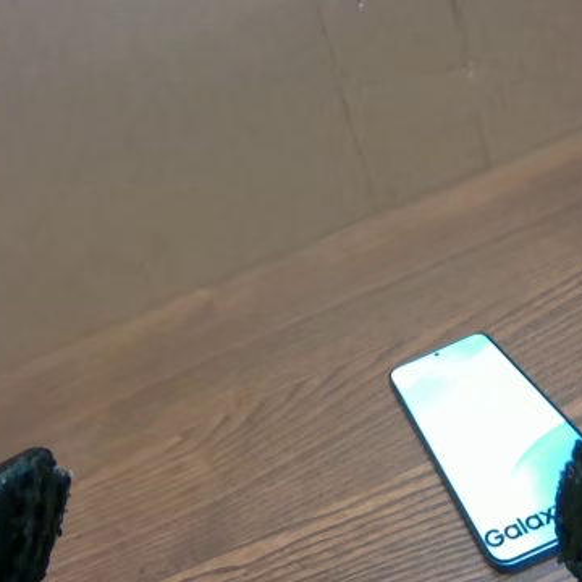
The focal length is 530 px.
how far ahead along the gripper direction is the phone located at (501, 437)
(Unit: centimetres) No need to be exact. 16 cm
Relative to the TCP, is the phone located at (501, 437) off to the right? yes
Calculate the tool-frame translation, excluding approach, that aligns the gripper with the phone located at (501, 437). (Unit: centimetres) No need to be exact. right 10 cm, down 13 cm
